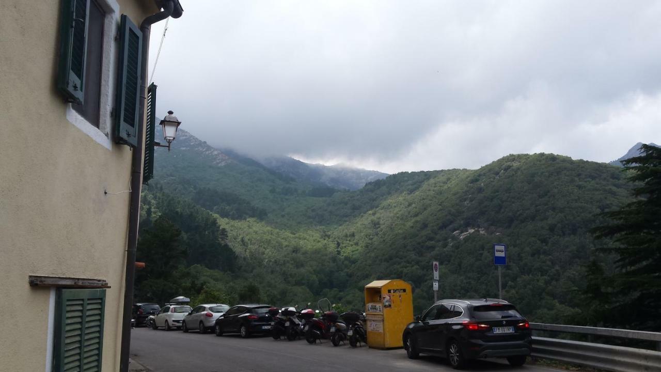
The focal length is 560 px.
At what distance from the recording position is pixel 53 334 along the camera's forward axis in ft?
17.7

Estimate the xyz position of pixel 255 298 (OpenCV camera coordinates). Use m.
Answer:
(-6.15, 9.24, 45.66)

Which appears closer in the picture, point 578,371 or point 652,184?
point 578,371

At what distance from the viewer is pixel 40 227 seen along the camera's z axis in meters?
5.06

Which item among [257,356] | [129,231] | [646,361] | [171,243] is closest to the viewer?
[129,231]

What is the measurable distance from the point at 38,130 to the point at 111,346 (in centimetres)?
355

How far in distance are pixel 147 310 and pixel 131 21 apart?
30831 mm

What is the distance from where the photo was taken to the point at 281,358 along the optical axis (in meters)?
15.0

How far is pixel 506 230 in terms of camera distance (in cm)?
7781

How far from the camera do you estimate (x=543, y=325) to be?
1319cm

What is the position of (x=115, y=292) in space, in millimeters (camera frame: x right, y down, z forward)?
(-2855, 1419, 7422)

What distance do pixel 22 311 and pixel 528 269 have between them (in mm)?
61554

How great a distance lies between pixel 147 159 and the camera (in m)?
11.0

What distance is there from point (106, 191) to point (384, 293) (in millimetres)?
11203

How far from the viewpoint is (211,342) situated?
20641mm

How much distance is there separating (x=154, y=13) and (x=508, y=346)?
9.52 meters

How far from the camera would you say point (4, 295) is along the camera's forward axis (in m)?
4.44

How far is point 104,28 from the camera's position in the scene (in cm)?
678

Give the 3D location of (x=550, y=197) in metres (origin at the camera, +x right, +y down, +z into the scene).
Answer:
(29.89, 1.51, 75.69)

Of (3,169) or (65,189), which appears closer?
(3,169)

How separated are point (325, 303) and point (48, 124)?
20600mm

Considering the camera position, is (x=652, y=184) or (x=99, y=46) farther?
(x=652, y=184)

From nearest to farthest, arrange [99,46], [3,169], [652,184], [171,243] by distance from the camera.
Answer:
[3,169], [99,46], [652,184], [171,243]
